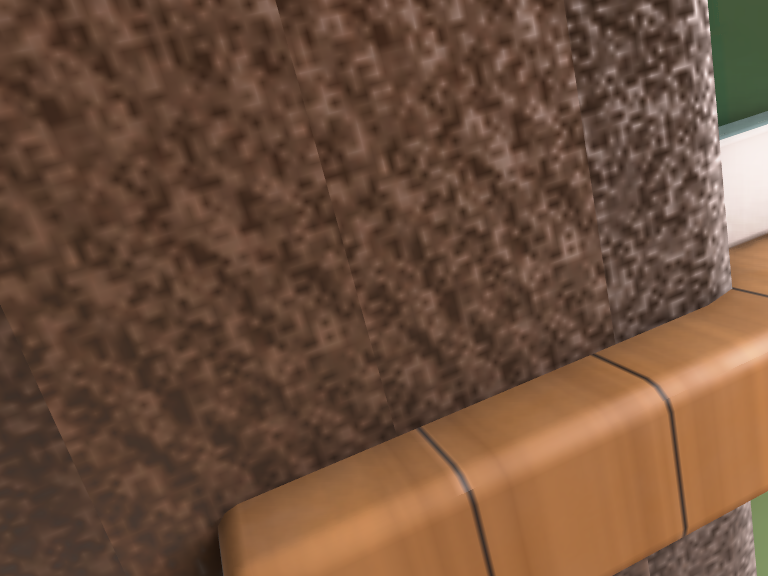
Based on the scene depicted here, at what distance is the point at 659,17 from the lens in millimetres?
224

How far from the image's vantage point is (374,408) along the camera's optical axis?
21.7cm

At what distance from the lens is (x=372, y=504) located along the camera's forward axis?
0.189 metres

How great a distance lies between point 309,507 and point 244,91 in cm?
13.3

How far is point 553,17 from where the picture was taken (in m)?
0.210

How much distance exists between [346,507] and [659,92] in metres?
0.192

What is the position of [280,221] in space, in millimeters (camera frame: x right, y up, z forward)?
(-33, 21, 193)

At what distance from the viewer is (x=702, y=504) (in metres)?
0.226

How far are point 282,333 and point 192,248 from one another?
40 mm

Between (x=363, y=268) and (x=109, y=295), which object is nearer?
(x=109, y=295)

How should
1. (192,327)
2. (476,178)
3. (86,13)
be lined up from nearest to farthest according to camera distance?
(86,13) → (192,327) → (476,178)

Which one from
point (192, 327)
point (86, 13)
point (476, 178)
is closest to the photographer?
point (86, 13)

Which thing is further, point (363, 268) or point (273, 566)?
point (363, 268)

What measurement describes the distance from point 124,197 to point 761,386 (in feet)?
0.761

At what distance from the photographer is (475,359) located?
0.227 m

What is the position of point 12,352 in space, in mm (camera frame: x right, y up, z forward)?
(-108, -19, 175)

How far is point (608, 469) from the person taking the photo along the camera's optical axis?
0.678 ft

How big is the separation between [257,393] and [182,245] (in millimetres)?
55

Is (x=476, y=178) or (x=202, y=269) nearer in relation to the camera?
(x=202, y=269)

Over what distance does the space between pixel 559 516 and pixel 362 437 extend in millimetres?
73

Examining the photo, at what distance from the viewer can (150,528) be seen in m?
0.198

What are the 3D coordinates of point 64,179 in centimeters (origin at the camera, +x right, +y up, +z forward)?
(-9.1, 3.1, 17.0)

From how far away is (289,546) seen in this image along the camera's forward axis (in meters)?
0.180
